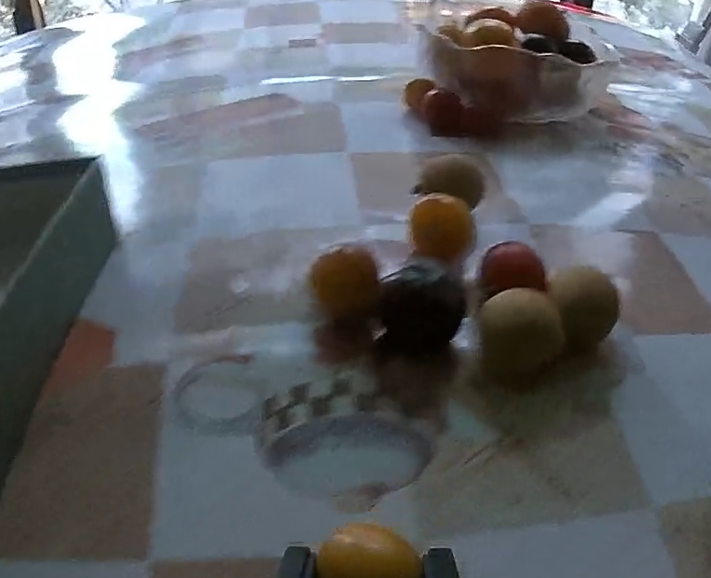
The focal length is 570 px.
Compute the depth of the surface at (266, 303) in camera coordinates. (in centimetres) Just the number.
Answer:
19.1
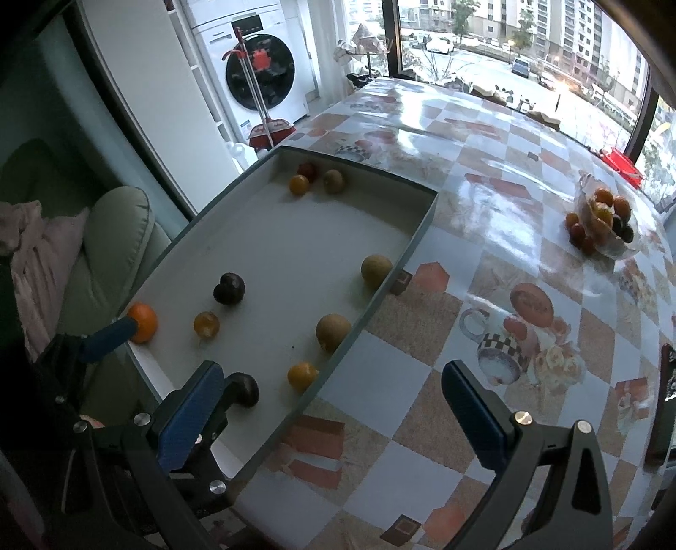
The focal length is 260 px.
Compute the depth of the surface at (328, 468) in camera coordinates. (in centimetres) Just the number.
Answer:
15.5
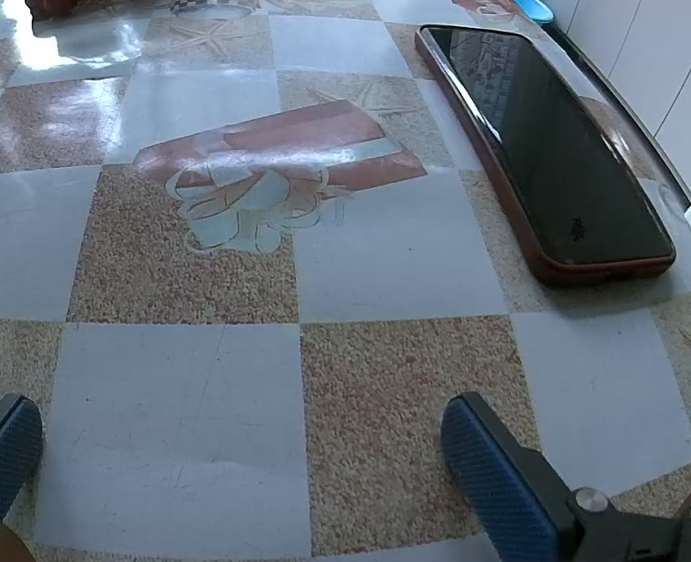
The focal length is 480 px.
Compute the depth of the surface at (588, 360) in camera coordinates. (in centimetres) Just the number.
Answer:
14.0
